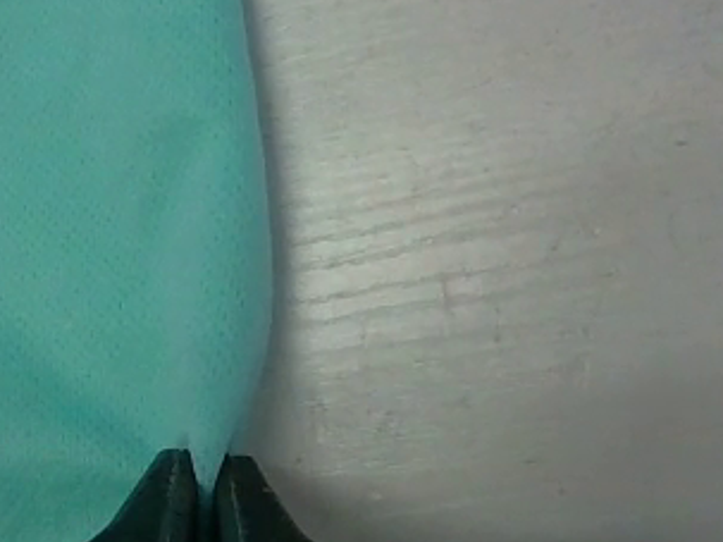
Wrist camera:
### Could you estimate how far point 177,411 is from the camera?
It's about 0.144 meters away.

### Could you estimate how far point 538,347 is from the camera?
It's about 0.143 meters away.

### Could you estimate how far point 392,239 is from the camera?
It's about 0.148 meters away.

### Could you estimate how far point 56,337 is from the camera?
It's about 0.150 meters away.

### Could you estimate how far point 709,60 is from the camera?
It's about 0.144 meters away.

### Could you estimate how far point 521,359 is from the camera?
It's about 0.143 meters away.

